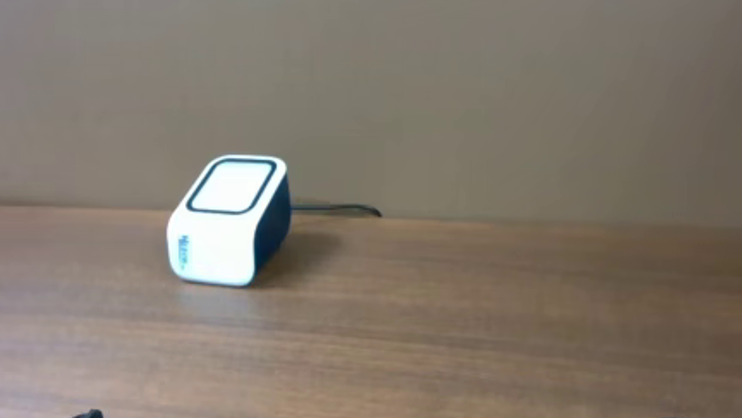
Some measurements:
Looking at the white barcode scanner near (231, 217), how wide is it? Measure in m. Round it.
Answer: 0.11m
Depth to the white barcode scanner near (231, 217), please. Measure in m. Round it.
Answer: 0.50m
